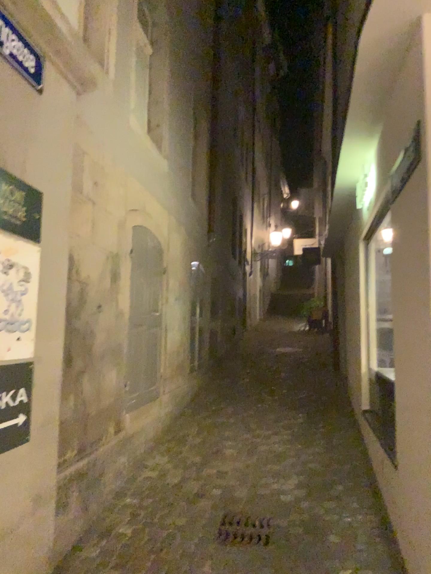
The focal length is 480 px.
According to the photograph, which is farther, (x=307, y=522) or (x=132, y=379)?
(x=132, y=379)

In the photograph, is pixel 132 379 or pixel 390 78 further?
pixel 132 379

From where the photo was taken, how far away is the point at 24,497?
2453 millimetres

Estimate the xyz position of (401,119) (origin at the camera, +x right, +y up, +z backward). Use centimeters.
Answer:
(101, 87, -259)

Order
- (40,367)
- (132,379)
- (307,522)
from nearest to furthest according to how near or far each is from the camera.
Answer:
1. (40,367)
2. (307,522)
3. (132,379)

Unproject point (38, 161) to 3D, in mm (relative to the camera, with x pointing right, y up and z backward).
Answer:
(-929, 629, -2535)

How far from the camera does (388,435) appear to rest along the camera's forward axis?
11.9ft

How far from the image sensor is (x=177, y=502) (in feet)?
12.2

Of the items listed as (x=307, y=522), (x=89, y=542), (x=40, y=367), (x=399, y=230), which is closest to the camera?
(x=40, y=367)

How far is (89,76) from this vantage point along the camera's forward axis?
3080 millimetres

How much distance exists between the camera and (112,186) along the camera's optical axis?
397cm

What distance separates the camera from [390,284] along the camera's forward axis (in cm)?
293

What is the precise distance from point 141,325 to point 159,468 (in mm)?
1369

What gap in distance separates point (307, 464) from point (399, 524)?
177cm

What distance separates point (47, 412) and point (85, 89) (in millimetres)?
2000

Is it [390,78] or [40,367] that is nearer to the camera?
[40,367]

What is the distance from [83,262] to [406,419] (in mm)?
2250

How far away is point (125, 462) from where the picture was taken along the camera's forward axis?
429cm

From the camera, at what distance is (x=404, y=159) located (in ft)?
8.49

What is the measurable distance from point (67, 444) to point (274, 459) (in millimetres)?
2237

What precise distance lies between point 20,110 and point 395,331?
235 centimetres

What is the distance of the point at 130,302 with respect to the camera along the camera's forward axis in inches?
175

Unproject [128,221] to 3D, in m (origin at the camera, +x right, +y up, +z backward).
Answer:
(-0.78, 0.53, -4.36)
